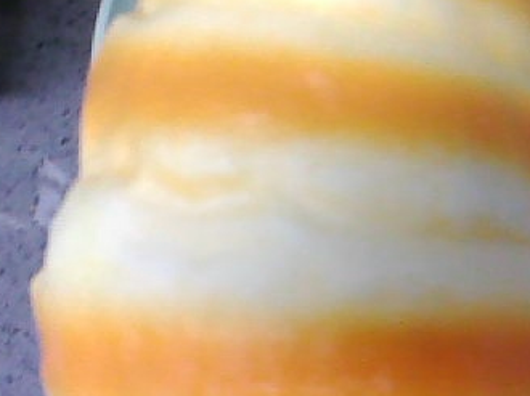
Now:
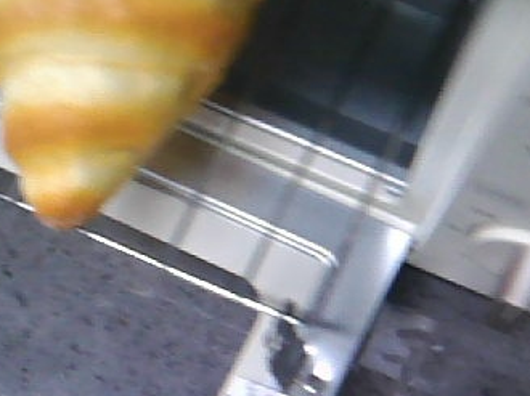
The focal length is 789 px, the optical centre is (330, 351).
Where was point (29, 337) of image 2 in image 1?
out of view
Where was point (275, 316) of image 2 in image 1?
out of view
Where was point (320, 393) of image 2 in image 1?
out of view
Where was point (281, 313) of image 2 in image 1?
out of view
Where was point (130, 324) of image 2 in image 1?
out of view
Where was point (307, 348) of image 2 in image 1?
out of view
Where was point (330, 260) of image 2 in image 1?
out of view
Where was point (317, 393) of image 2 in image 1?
out of view
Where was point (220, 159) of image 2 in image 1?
out of view
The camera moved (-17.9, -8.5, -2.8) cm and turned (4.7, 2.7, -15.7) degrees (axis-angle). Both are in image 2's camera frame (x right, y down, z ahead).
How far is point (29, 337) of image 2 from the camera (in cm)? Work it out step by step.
In image 1: out of view, so can't triangulate
Estimated depth ≈ 28.8 cm
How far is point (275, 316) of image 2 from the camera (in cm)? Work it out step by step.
In image 1: out of view, so can't triangulate
Estimated depth ≈ 25.7 cm
